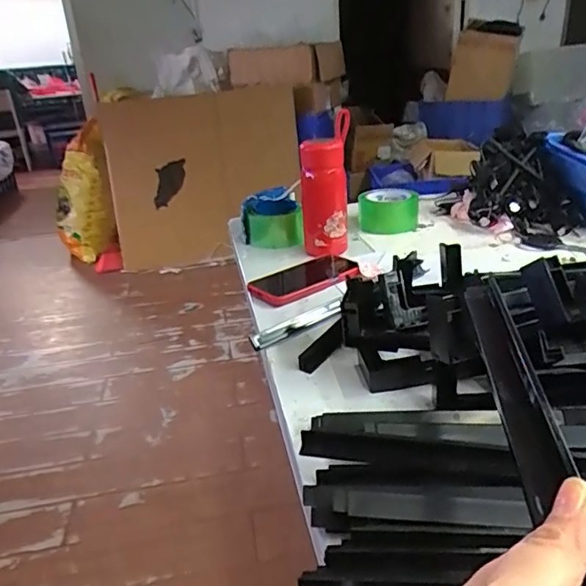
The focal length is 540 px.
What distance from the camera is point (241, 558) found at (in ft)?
4.005

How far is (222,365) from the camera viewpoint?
195.0 centimetres

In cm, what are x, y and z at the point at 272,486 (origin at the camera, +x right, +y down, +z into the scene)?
(-5.5, 50.5, 142.0)

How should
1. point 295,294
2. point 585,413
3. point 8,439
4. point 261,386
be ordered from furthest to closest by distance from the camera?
point 261,386
point 8,439
point 295,294
point 585,413

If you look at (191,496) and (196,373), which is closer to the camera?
(191,496)

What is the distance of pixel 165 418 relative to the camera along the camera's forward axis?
1701 mm

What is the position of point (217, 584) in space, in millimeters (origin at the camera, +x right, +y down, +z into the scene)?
(-166, 644, 1201)

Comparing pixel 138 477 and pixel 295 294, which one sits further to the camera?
pixel 138 477

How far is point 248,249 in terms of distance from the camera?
919 millimetres

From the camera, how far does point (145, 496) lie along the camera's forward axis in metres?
1.419

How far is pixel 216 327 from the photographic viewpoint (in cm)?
220.2

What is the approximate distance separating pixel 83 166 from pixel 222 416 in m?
1.405

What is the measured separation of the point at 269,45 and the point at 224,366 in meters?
1.314

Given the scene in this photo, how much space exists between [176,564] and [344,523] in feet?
3.337

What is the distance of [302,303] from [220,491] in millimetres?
885

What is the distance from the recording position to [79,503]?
139.0 centimetres

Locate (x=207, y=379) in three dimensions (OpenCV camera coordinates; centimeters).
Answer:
(-29.5, 29.7, 187.7)

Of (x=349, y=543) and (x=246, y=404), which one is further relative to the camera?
(x=246, y=404)

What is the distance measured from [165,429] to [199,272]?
1127 millimetres

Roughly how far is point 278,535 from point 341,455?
94.1 centimetres

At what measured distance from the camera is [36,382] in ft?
5.981

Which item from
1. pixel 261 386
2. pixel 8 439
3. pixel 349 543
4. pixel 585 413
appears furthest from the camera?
pixel 261 386

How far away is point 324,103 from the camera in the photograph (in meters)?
2.309
